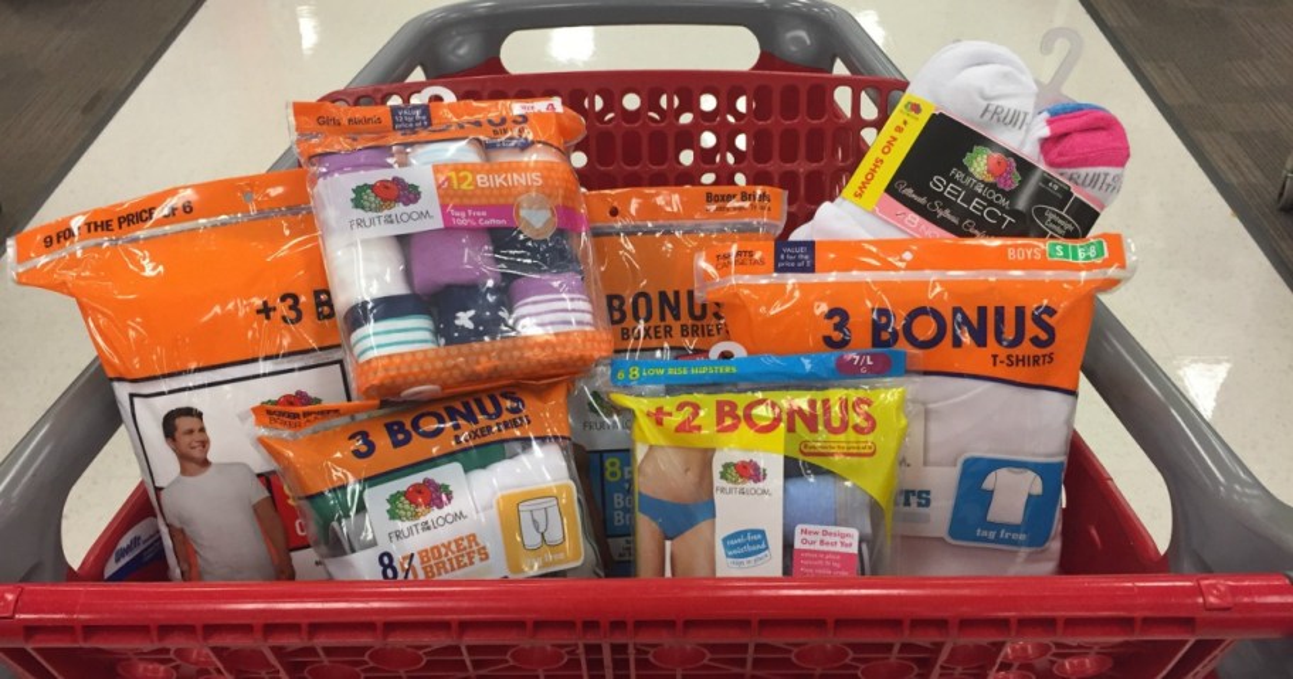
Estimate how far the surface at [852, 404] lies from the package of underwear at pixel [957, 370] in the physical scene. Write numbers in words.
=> Eight centimetres
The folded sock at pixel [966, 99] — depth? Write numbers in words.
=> One hundred twelve centimetres
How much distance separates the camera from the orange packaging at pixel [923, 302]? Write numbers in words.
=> One hundred four centimetres
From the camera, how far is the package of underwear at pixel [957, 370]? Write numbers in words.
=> One hundred three centimetres
